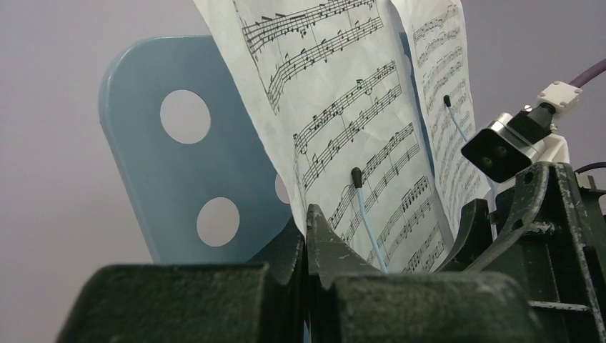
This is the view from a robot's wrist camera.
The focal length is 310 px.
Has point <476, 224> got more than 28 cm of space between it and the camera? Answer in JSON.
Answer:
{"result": false}
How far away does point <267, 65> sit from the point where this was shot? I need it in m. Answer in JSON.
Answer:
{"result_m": 0.109}
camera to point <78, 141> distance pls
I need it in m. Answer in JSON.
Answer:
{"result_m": 0.385}
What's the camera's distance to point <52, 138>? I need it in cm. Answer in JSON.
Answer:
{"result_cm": 37.1}
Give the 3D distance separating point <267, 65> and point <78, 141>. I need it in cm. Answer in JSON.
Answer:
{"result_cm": 39.0}
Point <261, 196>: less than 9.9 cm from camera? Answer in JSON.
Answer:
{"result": false}
